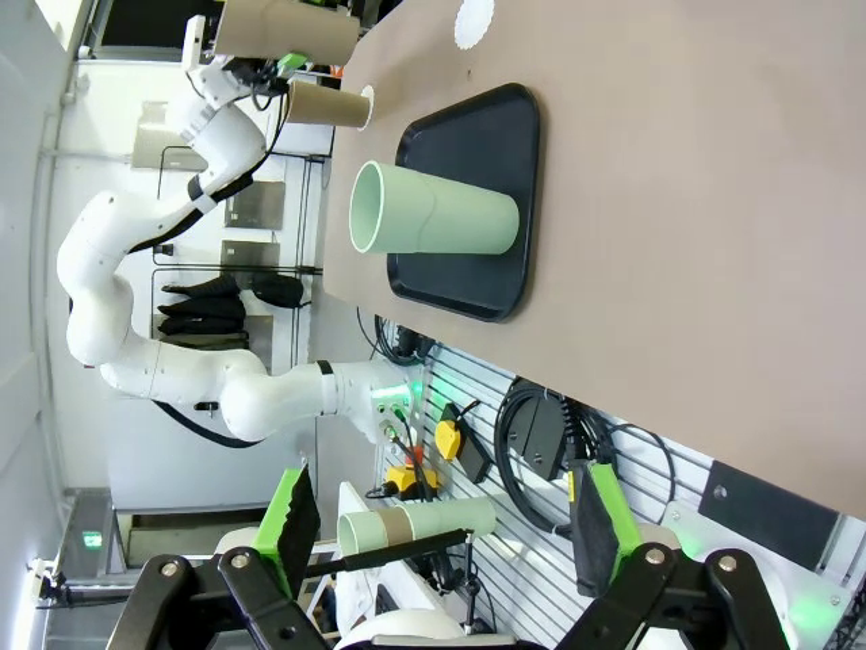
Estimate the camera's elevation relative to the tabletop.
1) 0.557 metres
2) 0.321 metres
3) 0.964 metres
2
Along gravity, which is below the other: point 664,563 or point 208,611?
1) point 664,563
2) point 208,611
1
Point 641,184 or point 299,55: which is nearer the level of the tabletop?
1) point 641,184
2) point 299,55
1
